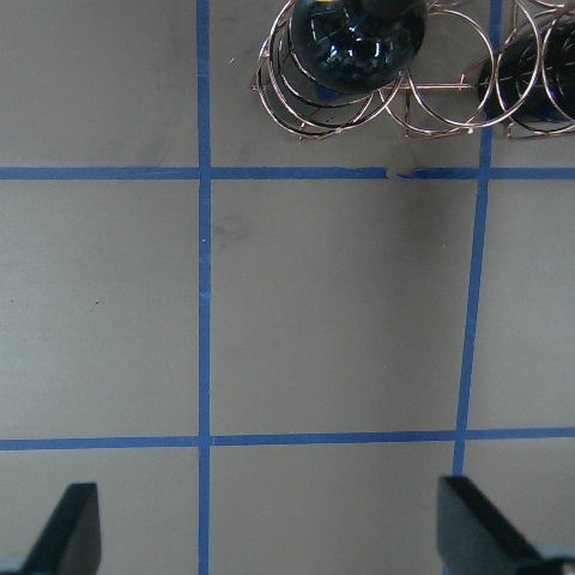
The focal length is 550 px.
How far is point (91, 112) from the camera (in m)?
0.447
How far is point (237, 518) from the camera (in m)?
0.523
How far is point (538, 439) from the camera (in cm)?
52.1
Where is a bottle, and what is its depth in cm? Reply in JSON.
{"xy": [355, 44], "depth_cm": 27.8}
